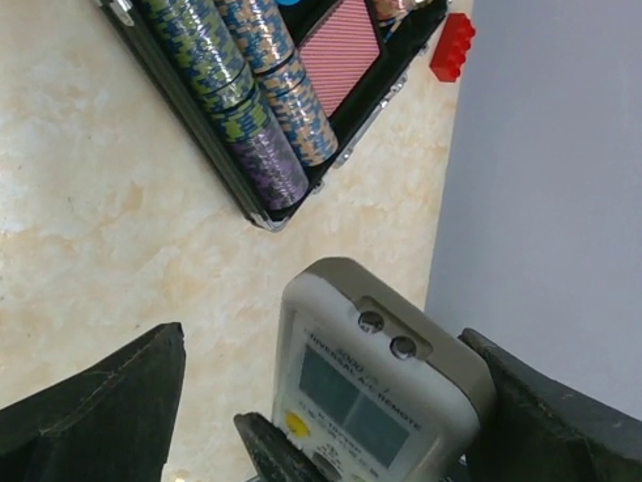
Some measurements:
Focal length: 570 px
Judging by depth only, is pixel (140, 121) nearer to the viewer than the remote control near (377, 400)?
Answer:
No.
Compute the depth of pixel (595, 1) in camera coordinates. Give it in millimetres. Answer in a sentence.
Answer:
From the viewpoint of this photo, pixel (595, 1) is 632 millimetres away.
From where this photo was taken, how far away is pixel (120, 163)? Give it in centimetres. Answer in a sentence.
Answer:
Pixel (120, 163) lies at roughly 36.1 centimetres from the camera.
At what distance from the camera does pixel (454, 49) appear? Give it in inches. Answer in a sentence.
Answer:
From where the picture was taken, pixel (454, 49) is about 24.0 inches away.
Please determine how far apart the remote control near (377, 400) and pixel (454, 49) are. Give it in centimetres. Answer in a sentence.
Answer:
The straight-line distance between the remote control near (377, 400) and pixel (454, 49) is 56.3 centimetres.
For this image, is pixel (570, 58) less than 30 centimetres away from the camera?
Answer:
No.
